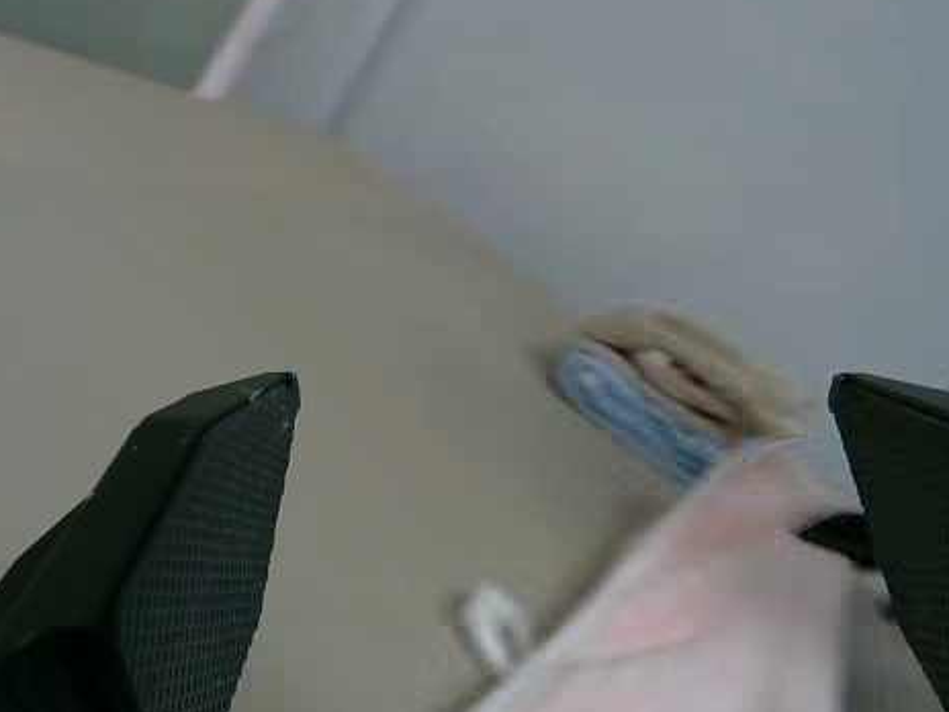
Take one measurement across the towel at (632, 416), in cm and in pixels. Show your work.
Actual size ≈ 3.7 cm
Endpoints: (617, 436), (651, 392)
Size in the image = √((651 − 617)² + (436 − 392)²) = 56 px
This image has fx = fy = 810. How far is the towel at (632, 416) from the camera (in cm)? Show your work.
Depth = focal length × actual size / size in the image = 810 × 3.7 / 56 = 53.5 cm
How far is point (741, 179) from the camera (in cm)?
79.3
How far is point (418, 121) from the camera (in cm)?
89.3
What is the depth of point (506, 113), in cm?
85.6
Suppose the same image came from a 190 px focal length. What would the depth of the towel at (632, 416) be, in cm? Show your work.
Depth = focal length × actual size / size in the image = 190 × 3.7 / 56 = 12.6 cm
